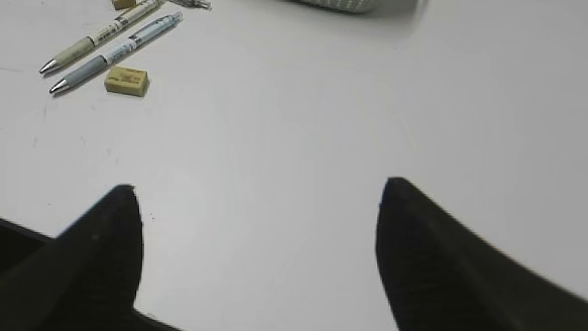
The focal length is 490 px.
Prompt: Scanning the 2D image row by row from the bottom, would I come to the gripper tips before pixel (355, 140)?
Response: yes

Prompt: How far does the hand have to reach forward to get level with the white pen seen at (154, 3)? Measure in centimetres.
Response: 40.2 centimetres

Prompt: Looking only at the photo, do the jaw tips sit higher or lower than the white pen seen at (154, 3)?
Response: lower

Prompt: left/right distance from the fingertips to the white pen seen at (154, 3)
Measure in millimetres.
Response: left 100 millimetres

